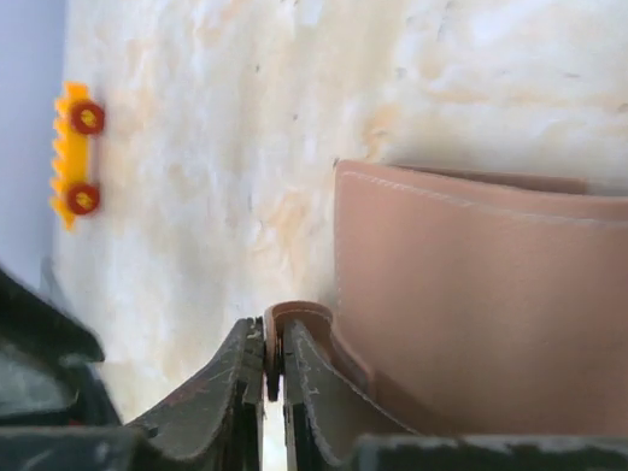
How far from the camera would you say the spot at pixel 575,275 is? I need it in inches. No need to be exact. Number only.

3

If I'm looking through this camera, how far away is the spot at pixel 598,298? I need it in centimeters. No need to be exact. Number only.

8

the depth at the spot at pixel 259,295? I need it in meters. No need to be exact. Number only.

0.19

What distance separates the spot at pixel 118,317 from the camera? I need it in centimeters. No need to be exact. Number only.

37

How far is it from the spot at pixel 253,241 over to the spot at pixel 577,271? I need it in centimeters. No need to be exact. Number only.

13

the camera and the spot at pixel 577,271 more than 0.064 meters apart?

Yes

